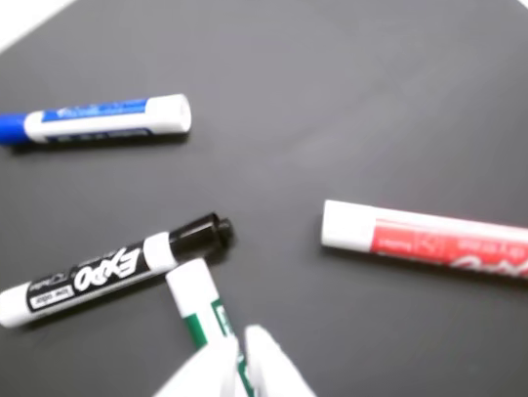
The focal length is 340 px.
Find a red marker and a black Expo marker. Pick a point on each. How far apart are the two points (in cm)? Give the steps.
Red marker: at (485, 247), depth: about 11.7 cm
Black Expo marker: at (29, 301), depth: about 15.7 cm
Offset across the image: about 18.3 cm
Depth offset = 15.7 - 11.7 = 4.0 cm
Distance = sqrt(offset across the image^2 + depth offset^2) = sqrt(18.3^2 + 4.0^2) = 18.7 cm
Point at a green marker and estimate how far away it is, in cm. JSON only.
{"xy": [190, 282], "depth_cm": 14.1}
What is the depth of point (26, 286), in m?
0.161
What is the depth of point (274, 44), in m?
0.167
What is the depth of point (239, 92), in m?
0.167
